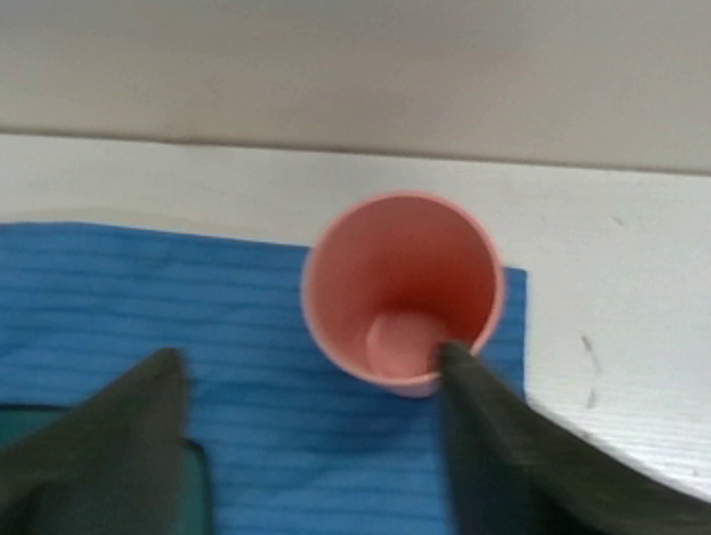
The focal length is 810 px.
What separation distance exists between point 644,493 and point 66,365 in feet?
1.36

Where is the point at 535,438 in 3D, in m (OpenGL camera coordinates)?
(0.021, -0.020, -0.096)

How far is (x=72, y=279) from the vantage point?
17.51 inches

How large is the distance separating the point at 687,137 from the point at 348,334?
0.734 feet

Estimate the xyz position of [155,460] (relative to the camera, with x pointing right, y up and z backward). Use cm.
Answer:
(-2.9, -2.8, -11.6)

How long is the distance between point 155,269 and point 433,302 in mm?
156

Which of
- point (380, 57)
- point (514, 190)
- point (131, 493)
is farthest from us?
point (514, 190)

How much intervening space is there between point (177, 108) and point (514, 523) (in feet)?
1.43

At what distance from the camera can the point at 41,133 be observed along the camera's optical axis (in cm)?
52.1

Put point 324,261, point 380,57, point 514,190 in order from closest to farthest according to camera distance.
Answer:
point 324,261 < point 380,57 < point 514,190

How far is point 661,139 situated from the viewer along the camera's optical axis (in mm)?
459

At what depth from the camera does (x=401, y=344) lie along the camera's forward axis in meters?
0.45

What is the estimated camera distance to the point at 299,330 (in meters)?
0.45

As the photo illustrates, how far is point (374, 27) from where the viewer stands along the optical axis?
0.39m

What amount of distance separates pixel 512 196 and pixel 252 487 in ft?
0.75

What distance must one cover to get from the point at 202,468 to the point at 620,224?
0.28m

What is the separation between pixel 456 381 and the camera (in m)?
0.12

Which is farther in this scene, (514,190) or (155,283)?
(514,190)

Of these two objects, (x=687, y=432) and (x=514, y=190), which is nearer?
(x=687, y=432)

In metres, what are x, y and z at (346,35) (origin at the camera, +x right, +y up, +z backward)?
(-0.005, 0.116, -0.400)

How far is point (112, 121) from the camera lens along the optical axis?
499 millimetres

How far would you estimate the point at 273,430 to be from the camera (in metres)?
0.44

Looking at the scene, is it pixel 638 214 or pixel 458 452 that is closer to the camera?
pixel 458 452
